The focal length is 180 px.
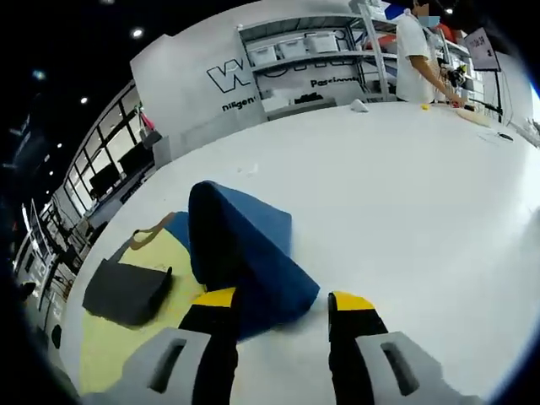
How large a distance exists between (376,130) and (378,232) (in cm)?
35.4

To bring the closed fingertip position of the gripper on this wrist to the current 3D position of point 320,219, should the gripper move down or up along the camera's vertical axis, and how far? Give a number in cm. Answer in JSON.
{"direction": "up", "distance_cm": 4.7}

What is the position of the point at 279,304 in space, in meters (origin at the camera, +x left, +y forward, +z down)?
(0.001, 0.108, 0.062)

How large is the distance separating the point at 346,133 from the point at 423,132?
216 millimetres

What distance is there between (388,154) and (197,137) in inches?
44.09

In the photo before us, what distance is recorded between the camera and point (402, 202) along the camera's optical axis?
0.171m

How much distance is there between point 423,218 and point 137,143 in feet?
13.549

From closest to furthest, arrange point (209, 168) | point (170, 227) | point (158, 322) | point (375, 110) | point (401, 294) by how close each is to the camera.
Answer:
point (401, 294) → point (158, 322) → point (170, 227) → point (209, 168) → point (375, 110)

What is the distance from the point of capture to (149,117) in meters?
1.798

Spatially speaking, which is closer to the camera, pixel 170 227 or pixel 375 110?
pixel 170 227

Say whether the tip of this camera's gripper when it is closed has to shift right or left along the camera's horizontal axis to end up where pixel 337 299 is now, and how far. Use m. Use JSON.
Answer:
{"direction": "right", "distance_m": 0.019}

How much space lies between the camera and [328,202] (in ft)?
0.691

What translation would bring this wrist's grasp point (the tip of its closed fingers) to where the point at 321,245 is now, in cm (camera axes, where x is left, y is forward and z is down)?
(-2.8, 3.6, -2.4)

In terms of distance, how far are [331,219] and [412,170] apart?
0.534 feet

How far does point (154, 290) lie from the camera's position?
160mm

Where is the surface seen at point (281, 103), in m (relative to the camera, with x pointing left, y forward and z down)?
(-0.007, 1.688, -1.186)

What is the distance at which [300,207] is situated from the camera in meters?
0.217

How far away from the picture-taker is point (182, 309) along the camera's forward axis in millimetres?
141

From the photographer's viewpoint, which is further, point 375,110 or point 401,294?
point 375,110

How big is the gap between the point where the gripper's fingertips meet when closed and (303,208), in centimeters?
10.6

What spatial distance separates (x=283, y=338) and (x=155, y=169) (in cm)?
258.0

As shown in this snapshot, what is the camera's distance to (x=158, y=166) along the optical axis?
6.178 feet

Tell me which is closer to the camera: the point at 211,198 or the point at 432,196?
the point at 211,198

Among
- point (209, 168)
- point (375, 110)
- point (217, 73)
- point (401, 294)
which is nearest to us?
point (401, 294)

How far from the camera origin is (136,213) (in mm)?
426

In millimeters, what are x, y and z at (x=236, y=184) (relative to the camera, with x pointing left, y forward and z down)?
(83, 327, -52)

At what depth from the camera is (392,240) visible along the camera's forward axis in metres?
0.141
